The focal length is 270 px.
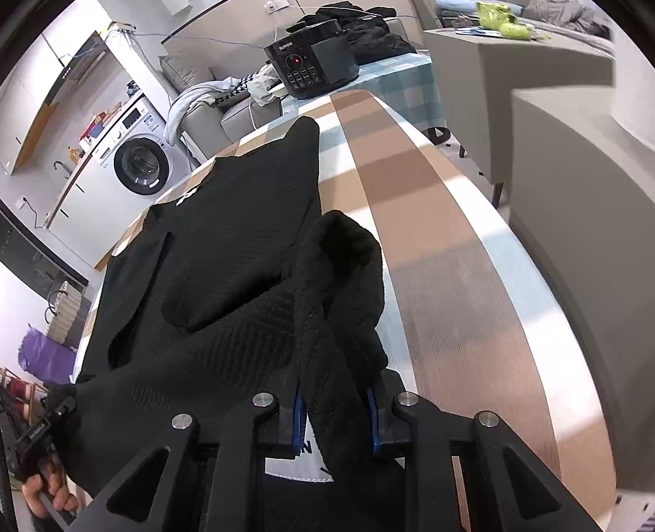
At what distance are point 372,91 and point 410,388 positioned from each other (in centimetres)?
99.0

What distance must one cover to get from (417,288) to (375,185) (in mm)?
118

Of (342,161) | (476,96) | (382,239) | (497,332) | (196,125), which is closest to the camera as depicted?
(497,332)

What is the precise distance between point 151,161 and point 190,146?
44.1 cm

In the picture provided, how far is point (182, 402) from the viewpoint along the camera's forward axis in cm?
16.3

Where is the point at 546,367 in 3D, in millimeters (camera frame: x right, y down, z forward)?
(117, 53, 99)

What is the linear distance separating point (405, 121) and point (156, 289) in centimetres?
37.1

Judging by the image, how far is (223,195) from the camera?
32.8 cm

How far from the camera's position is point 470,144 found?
663 millimetres

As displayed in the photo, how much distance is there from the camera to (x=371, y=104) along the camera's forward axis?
0.367m

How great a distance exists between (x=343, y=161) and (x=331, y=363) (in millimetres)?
249

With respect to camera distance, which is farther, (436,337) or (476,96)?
(476,96)

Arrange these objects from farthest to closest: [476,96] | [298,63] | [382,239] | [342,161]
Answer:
[298,63] > [476,96] > [342,161] > [382,239]

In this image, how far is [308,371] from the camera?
0.087 meters

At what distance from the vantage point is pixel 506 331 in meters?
0.122

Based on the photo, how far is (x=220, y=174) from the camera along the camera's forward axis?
0.392 m

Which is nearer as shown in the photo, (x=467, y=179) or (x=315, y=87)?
(x=467, y=179)

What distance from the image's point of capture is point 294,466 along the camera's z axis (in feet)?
0.396

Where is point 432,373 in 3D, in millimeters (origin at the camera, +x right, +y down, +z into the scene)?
(57, 58, 128)

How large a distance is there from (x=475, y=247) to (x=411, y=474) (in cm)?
15.0

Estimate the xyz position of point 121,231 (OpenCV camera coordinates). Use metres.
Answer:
(-2.159, -0.394, 2.172)

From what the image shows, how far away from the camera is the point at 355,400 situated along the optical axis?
3.20 inches

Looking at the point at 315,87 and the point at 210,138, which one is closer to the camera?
the point at 315,87
